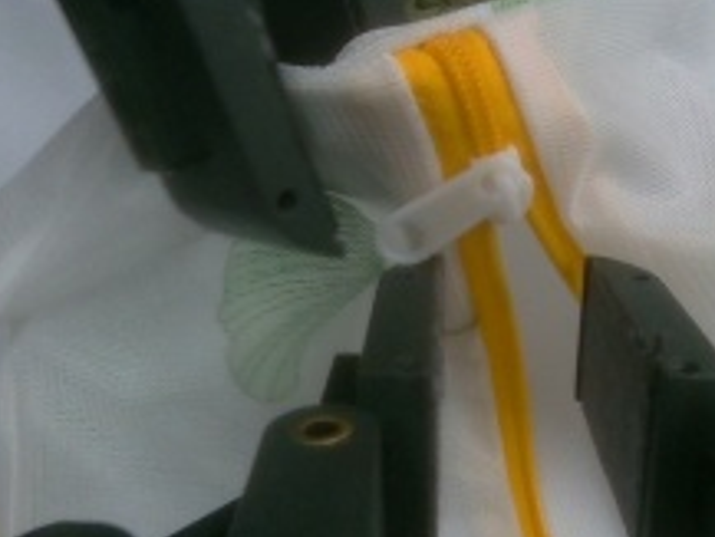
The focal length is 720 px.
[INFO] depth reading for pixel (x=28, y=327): 14.5 centimeters
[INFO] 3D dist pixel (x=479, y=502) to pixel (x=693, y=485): 6.7 centimeters
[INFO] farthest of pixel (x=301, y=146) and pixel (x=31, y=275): Pixel (x=31, y=275)
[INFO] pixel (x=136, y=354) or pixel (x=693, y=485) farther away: Pixel (x=136, y=354)
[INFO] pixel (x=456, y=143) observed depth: 8.0 centimeters
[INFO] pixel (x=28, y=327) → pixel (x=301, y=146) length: 8.9 centimeters
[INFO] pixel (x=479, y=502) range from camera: 13.1 centimeters
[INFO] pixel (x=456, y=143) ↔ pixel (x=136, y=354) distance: 8.9 centimeters
